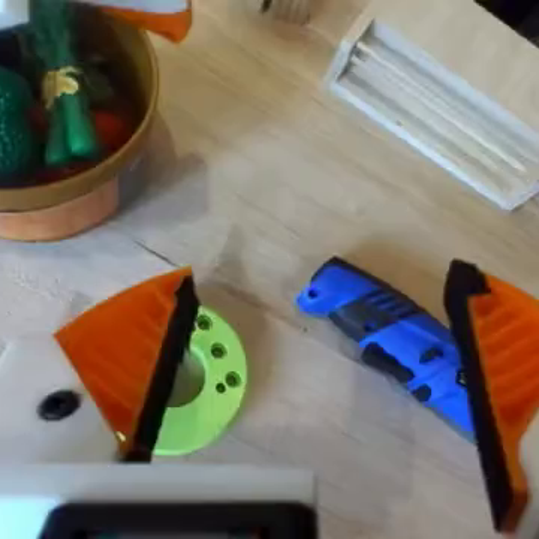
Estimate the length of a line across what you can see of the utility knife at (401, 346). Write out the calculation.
Real size ≈ 4.8 cm
Edge pixels: (382, 373), (426, 313)
Size in the image = √((426 - 382)² + (373 - 313)²) = 74 px
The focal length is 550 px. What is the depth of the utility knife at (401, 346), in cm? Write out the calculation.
Depth = focal length × real size / size in the image = 550 × 4.8 / 74 = 35.7 cm
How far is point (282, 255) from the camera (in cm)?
38.0
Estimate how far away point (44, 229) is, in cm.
30.2
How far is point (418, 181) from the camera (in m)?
0.431
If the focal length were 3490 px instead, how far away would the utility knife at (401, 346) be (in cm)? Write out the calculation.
Depth = focal length × real size / size in the image = 3490 × 4.8 / 74 = 226.4 cm
